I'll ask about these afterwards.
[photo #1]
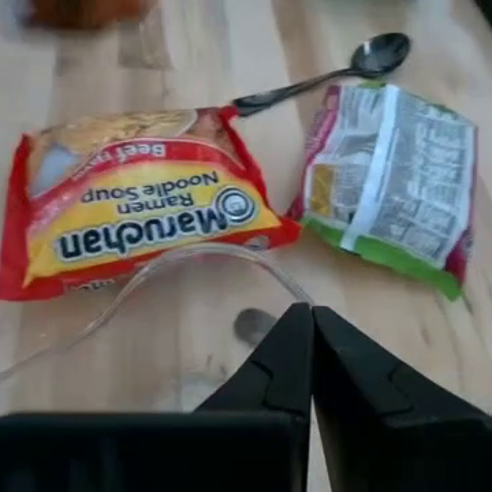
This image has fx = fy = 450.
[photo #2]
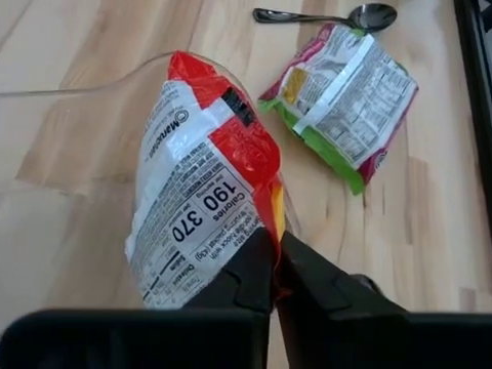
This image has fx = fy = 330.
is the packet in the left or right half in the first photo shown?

left

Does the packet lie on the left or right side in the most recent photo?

right

